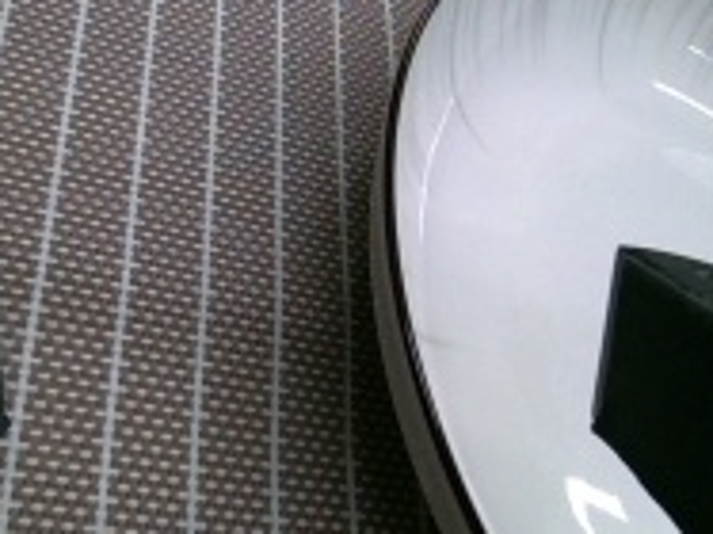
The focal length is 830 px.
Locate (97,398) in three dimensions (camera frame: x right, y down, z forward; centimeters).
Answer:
(-3.6, 1.8, 11.2)

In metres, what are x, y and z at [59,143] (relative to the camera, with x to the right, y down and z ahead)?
(-0.047, -0.020, 0.125)

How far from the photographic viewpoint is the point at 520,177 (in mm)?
172

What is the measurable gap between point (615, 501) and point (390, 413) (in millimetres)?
44

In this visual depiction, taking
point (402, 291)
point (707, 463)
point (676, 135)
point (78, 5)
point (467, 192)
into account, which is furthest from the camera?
point (676, 135)

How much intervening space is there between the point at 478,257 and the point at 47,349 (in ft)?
0.266

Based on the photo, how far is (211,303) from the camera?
128 millimetres

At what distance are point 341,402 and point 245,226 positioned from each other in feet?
0.107

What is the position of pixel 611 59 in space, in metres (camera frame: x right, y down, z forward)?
(0.055, -0.046, 0.191)

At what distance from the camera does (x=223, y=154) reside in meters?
0.141

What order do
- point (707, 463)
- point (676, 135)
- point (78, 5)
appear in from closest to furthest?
point (707, 463)
point (78, 5)
point (676, 135)

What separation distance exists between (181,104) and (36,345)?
51 mm

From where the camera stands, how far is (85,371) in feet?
0.370

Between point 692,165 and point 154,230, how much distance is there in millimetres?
135

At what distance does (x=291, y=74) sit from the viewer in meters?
0.156

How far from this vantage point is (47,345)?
0.111 meters

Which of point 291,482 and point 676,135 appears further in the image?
point 676,135

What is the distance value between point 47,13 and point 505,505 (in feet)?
0.363

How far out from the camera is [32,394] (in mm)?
108

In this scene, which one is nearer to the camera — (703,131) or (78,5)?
(78,5)

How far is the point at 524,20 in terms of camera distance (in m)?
0.169

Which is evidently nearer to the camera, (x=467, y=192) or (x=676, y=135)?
(x=467, y=192)

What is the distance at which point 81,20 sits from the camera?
0.136 metres
